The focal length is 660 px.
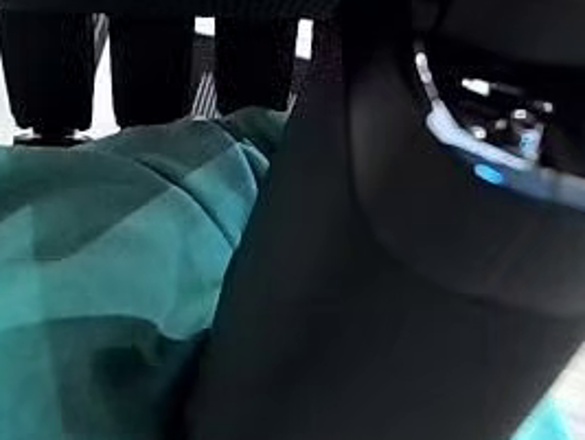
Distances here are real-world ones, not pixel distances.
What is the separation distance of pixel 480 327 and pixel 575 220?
0.01 m

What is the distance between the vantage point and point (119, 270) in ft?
0.35

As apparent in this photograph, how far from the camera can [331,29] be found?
65 mm

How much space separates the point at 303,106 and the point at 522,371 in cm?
3.4

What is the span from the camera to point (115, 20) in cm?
11.9

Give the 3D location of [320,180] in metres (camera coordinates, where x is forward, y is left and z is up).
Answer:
(0.065, -0.003, 0.004)

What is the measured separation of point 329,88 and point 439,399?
0.110ft

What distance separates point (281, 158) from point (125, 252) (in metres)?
0.05

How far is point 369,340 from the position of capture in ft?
0.23

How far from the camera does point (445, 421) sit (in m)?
0.07

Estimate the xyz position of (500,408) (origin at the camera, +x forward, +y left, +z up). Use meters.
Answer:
(0.073, -0.021, -0.019)

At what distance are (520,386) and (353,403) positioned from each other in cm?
1.7

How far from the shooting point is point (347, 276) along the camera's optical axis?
0.07 m

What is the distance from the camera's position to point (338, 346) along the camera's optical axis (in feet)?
0.23

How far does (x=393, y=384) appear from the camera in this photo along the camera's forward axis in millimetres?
71

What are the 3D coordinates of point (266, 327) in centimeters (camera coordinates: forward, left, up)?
(7.6, 0.3, -1.2)

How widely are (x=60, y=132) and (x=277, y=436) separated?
7.1 centimetres

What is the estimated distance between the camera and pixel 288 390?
0.250 feet
